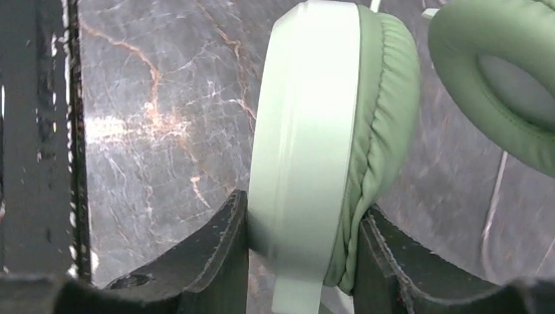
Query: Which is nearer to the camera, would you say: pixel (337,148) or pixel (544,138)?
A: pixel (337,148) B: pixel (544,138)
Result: A
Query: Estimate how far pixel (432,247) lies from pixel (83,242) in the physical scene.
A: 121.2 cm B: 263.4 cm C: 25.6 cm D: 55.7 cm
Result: C
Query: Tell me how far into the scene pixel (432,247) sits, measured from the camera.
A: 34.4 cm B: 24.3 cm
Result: A
